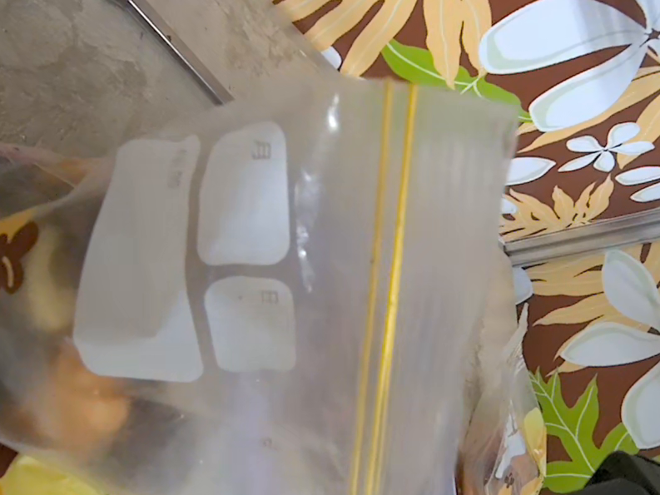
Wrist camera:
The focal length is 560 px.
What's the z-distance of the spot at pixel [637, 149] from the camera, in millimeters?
around 641 millimeters

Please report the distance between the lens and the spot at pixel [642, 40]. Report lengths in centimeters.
around 49 centimeters

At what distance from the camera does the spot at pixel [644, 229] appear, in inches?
around 31 inches

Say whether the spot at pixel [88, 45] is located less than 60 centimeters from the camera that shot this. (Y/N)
Y

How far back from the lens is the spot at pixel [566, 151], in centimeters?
around 64 centimeters

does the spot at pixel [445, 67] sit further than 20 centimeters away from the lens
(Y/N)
Y

